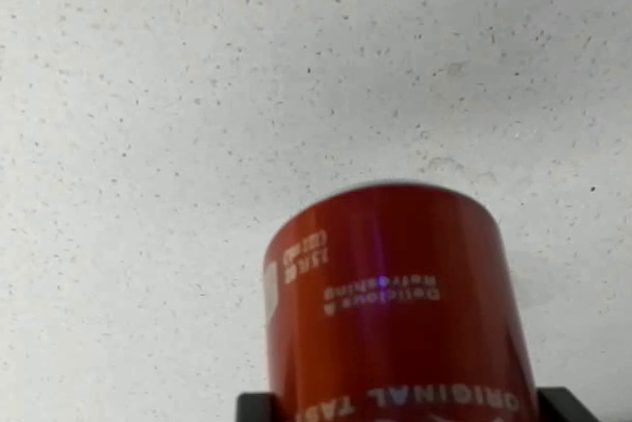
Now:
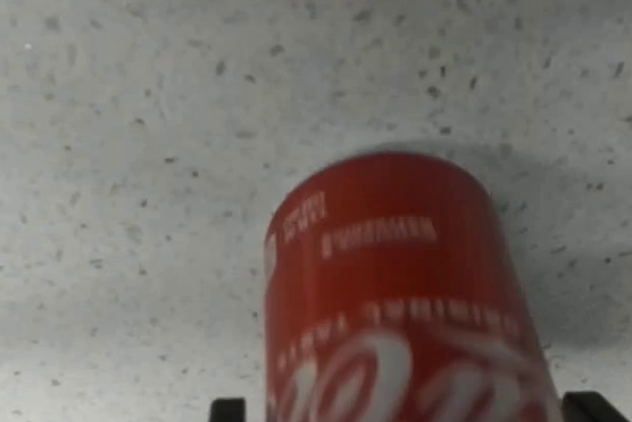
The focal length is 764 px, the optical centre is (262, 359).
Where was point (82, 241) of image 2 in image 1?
[193, 88]
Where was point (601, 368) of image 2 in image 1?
[450, 133]
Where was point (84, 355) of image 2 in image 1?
[194, 154]
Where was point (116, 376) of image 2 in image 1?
[210, 165]
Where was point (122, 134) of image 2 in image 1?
[210, 32]
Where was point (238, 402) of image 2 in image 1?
on the gripper
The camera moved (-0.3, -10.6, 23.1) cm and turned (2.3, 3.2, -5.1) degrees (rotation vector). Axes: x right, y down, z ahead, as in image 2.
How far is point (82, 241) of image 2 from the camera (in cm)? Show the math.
Match in image 1: (193, 88)
Lens distortion: small
Without the rotation = (193, 88) rotated by (-2.3, -3.2, 5.1) degrees = (174, 114)
Shift in y = 114 − 241 = -127 px
Pixels from centre = 114 − 359 = -245 px
Depth = (focal length × move down − pixels from centre × move ahead) / shift = (764 × (-10.6) − (-245) × 23.1) / (-127) = (-8098.4 − (-5659.5)) / (-127) = -2438.9 / (-127) = 19.2 cm
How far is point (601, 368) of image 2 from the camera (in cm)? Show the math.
Match in image 1: (450, 133)
Lens distortion: small
Without the rotation = (450, 133) rotated by (-2.3, -3.2, 5.1) degrees = (421, 184)
Shift in y = 184 − 368 = -184 px
Pixels from centre = 184 − 359 = -175 px
Depth = (focal length × move down − pixels from centre × move ahead) / shift = (764 × (-10.6) − (-175) × 23.1) / (-184) = (-8098.4 − (-4042.5)) / (-184) = -4055.9 / (-184) = 22.0 cm
